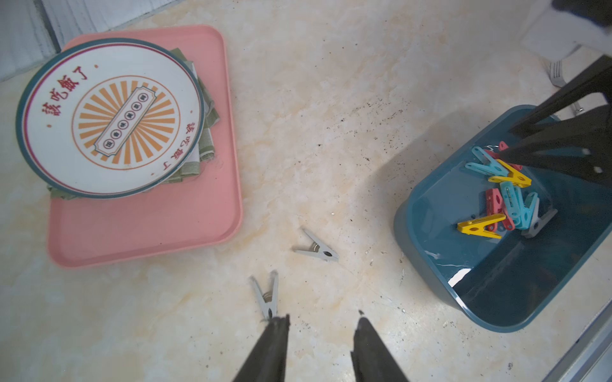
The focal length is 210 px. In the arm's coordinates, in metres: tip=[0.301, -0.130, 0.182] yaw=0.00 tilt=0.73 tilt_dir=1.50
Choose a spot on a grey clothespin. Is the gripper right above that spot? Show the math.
Grey clothespin: at (321, 251)
Going straight down, the gripper lands at: (303, 284)
Error right in the picture ≈ 0.022 m
Error up in the picture ≈ 0.036 m
Picture right, in the arm's axes = (cos(yaw), sin(yaw)) = (cos(0.00), sin(0.00)) = (1.000, 0.000)
Picture up, in the arm's axes = (-sin(yaw), cos(yaw)) = (0.000, 1.000)
Move = error right · picture right + error up · picture up = 0.022 · (1.000, 0.000) + 0.036 · (0.000, 1.000) = (0.022, 0.036) m
Goal = tip + move = (0.301, -0.130) + (0.022, 0.036) = (0.323, -0.094) m
Length of the move = √(0.022² + 0.036²) = 0.042 m
Lined up (within 0.02 m)? 0.042 ≥ 0.02, so no
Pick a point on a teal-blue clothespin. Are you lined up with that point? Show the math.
Teal-blue clothespin: at (491, 169)
Going straight down, the gripper lands at: (303, 284)
Error right in the picture ≈ 0.257 m
Error up in the picture ≈ 0.140 m
Picture right, in the arm's axes = (cos(yaw), sin(yaw)) = (cos(0.00), sin(0.00)) = (1.000, 0.000)
Picture up, in the arm's axes = (-sin(yaw), cos(yaw)) = (0.000, 1.000)
Move = error right · picture right + error up · picture up = 0.257 · (1.000, 0.000) + 0.140 · (0.000, 1.000) = (0.257, 0.140) m
Goal = tip + move = (0.301, -0.130) + (0.257, 0.140) = (0.558, 0.010) m
Length of the move = √(0.257² + 0.140²) = 0.293 m
Lined up (within 0.02 m)? 0.293 ≥ 0.02, so no
